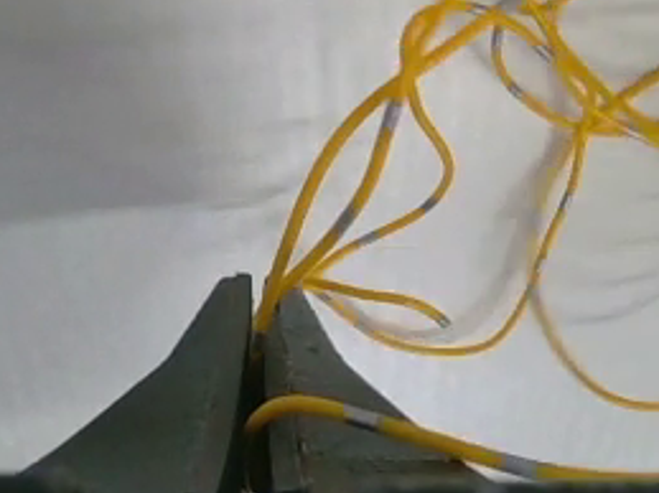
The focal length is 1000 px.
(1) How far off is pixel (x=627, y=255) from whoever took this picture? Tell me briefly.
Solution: Depth: 7.6 inches.
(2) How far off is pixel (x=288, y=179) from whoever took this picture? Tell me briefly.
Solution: Depth: 6.6 inches.
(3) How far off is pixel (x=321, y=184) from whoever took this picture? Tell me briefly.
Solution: Depth: 6.6 inches.
